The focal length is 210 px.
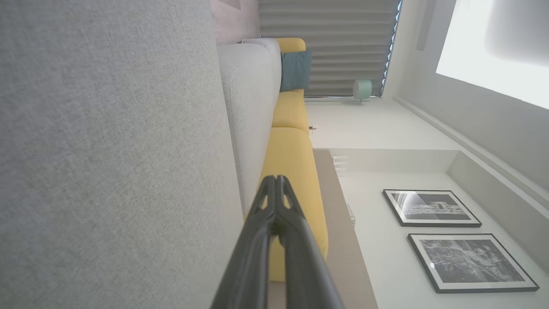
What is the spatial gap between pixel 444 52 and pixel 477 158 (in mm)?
1483

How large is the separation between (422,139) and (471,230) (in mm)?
1080

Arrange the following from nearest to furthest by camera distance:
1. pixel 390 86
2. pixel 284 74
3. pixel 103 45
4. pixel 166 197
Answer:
pixel 103 45, pixel 166 197, pixel 284 74, pixel 390 86

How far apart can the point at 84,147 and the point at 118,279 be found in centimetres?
10.1

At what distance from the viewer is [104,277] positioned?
0.14 m

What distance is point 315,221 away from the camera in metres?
0.91

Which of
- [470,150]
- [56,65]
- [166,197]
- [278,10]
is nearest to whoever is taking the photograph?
[56,65]

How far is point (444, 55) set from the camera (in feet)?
8.19

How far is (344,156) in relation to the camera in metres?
2.11

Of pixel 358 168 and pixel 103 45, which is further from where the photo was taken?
pixel 358 168

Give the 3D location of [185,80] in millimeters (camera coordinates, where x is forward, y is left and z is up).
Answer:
(239, 102, 97)

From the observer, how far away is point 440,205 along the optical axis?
172.2 centimetres

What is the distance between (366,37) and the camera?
3.18 metres

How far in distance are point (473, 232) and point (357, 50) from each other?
2.94 metres

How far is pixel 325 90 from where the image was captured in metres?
3.65

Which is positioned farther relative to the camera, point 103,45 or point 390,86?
point 390,86

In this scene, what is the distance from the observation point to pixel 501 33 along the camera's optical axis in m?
1.82

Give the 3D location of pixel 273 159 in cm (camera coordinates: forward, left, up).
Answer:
(131.7, 0.5, 2.9)

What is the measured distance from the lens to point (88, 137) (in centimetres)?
12.8

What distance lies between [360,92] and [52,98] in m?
3.48

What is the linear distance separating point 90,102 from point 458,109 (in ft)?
10.25

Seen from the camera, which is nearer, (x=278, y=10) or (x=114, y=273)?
(x=114, y=273)

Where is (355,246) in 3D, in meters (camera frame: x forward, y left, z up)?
(1.143, -0.444, -0.451)
